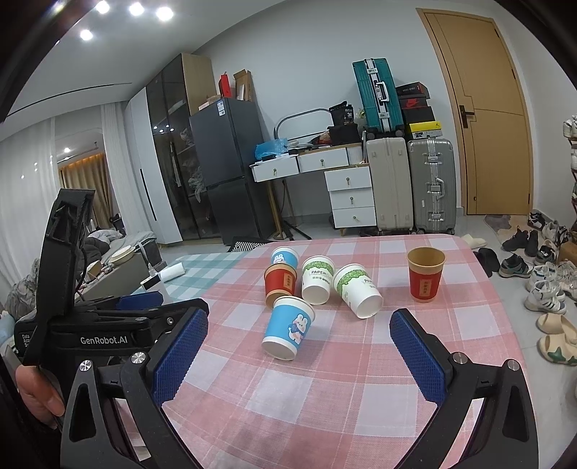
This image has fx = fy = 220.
From the viewpoint of this photo, the spot at (324, 232) is two hundred twenty-two centimetres away.
From the viewpoint of this photo, the spot at (298, 115) is two hundred nine centimetres away.
From the viewpoint of this photo, the spot at (275, 432) is twenty-two centimetres away.
